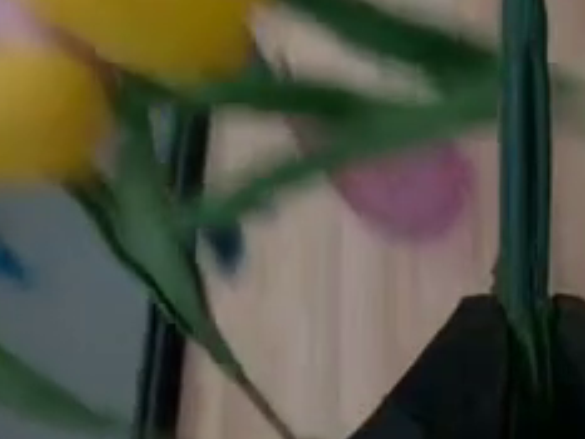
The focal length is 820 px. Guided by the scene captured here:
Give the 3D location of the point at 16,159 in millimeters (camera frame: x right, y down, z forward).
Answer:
(-56, -13, 185)

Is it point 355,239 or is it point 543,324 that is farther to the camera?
point 355,239

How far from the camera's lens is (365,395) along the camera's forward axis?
1.525 ft

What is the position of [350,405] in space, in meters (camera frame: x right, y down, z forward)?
(0.034, 0.106, 0.469)

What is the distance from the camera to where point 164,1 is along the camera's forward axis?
0.500 ft

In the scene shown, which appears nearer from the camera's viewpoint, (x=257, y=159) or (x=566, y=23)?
(x=566, y=23)

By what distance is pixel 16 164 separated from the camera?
186mm

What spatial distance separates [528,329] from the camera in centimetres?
9.4

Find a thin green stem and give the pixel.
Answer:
(523, 41)

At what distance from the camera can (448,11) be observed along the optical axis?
52.3 cm

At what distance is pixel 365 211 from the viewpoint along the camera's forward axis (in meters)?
0.467

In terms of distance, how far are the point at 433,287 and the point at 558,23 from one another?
172 mm

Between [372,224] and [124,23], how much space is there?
352 millimetres

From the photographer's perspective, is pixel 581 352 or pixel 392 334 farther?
pixel 392 334

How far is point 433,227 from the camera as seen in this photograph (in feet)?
1.545

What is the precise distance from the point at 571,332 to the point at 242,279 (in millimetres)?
480

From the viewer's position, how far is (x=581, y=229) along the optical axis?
40.6cm

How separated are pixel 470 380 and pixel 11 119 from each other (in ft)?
0.424
